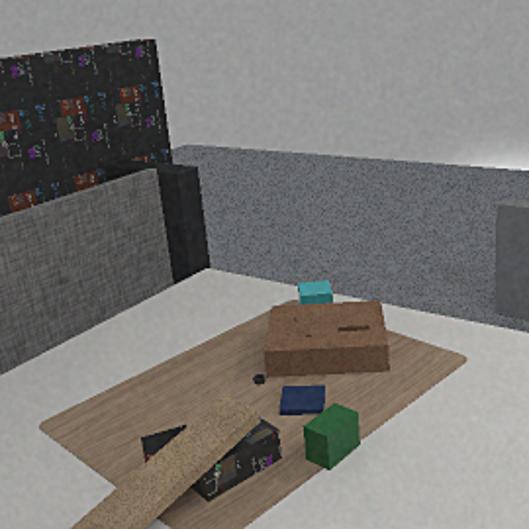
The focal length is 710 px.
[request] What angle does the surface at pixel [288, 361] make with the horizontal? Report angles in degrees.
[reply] 89
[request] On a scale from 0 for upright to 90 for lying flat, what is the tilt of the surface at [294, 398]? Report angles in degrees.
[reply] 90
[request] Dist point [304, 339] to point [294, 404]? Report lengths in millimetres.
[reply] 125
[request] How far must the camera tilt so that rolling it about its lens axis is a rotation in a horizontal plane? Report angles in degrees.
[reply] 69
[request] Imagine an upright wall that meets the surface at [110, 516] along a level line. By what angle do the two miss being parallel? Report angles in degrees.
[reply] 72
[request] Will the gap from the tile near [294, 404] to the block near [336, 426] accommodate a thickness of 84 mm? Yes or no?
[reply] no
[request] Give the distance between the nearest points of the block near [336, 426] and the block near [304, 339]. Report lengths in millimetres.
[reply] 153
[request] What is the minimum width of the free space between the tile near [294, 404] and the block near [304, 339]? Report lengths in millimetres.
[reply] 41
